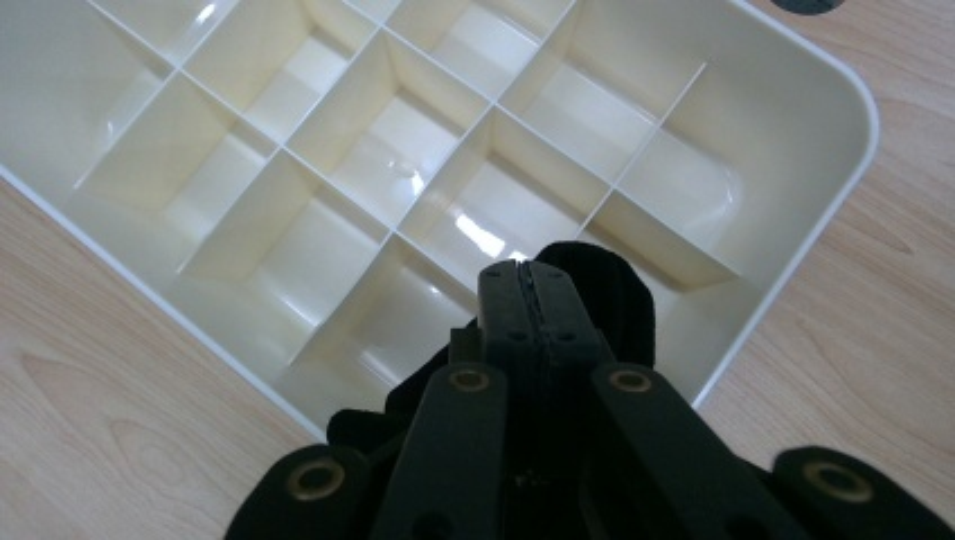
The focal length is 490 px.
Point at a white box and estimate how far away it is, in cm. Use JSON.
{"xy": [789, 124], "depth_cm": 18.5}
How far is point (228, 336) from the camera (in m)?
0.168
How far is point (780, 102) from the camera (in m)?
0.181
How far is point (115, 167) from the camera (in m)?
0.207
